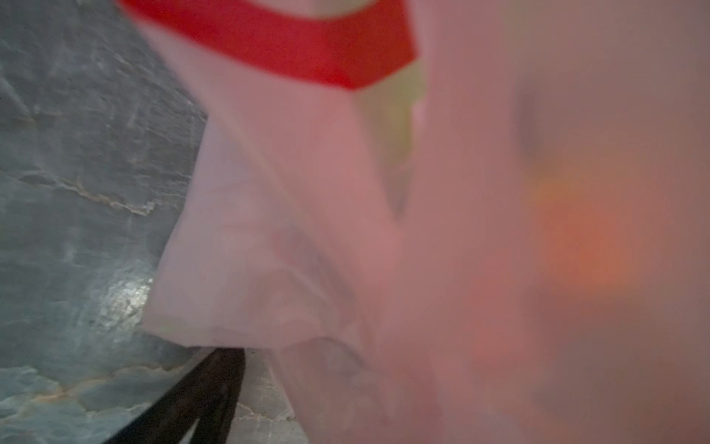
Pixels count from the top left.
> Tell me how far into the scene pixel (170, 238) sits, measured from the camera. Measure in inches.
3.8in
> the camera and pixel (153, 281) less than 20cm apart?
yes
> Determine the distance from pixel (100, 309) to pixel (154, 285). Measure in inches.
0.7in
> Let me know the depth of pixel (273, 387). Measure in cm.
11.8cm
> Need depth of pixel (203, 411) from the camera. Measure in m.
0.077m
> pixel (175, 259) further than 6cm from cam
yes
